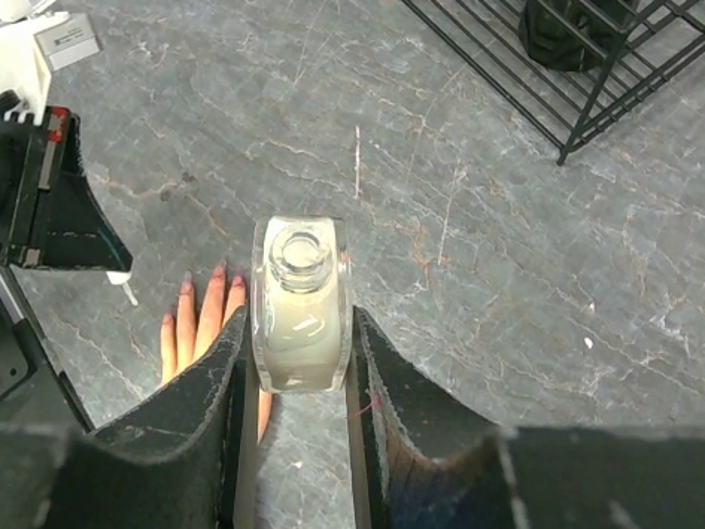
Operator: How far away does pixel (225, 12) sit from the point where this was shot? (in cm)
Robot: The camera is 56.6 centimeters from pixel (225, 12).
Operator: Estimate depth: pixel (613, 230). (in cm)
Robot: Somewhere near 46.2 centimeters.
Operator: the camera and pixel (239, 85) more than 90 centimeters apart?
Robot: Nope.
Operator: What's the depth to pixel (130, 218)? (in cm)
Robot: Depth: 52.2 centimeters.
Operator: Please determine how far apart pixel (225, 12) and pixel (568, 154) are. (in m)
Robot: It's about 0.353 meters.
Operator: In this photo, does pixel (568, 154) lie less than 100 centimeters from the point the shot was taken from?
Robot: Yep.
